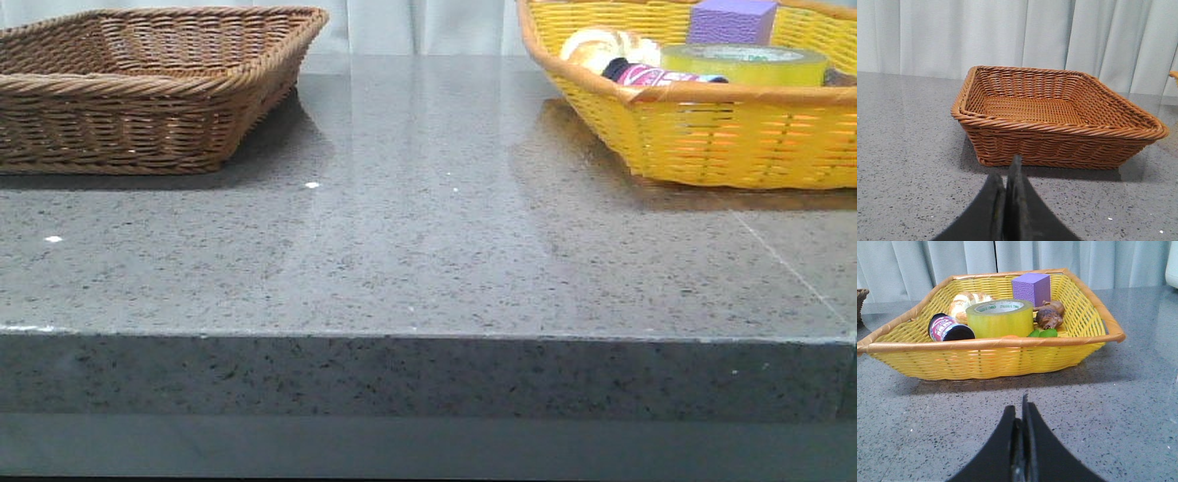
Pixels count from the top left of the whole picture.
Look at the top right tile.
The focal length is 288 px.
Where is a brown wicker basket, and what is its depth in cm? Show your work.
Pixel: (1057, 145)
Endpoints: (951, 115), (1161, 121)
Size in the image = √((1161 − 951)² + (121 − 115)²) = 210 px
Physical size ≈ 24.0 cm
Distance from the camera = focal length × physical size / size in the image = 288 × 24.0 / 210 = 32.9 cm
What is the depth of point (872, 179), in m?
0.295
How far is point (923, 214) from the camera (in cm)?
25.2
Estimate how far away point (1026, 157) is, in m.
0.330
